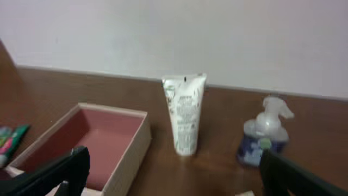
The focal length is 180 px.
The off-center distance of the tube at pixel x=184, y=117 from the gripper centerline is 2.1 cm right.
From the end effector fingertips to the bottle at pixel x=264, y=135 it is 28.6 cm.
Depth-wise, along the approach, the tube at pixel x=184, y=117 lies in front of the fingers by 21.1 cm.
